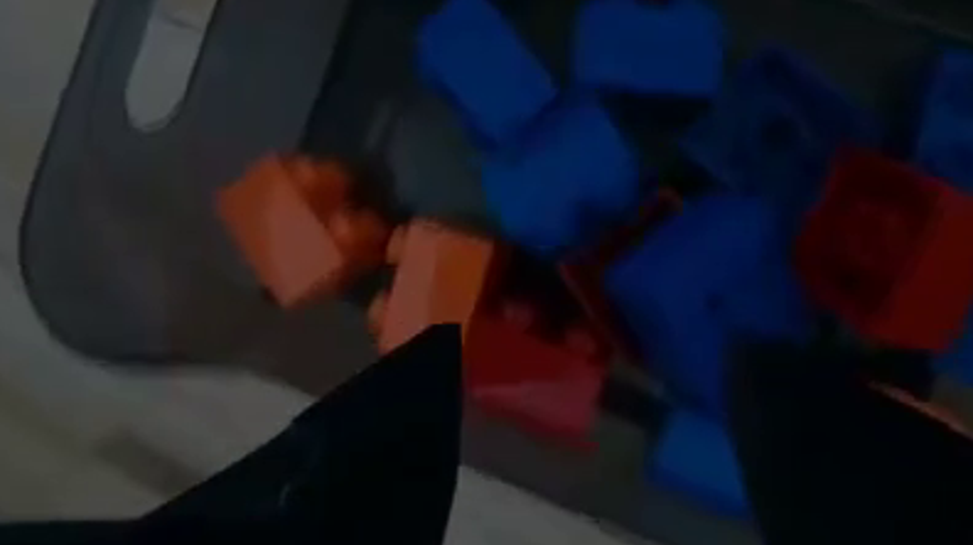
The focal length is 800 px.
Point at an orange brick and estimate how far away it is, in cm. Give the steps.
Pixel: (310, 239)
Endpoints: (261, 161), (343, 284)
Apparent span = √((343 − 261)² + (284 − 161)²) = 148 px
Real span ≈ 3.4 cm
Distance = focal length × real span / apparent span = 800 × 3.4 / 148 = 18.4 cm
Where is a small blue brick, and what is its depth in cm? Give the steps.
Pixel: (649, 42)
Endpoints: (577, 36), (724, 44)
Apparent span = √((724 − 577)² + (44 − 36)²) = 147 px
Real span ≈ 3.2 cm
Distance = focal length × real span / apparent span = 800 × 3.2 / 147 = 17.4 cm
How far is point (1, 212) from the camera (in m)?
0.239
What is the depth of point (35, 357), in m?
0.238
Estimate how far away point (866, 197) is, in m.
0.162
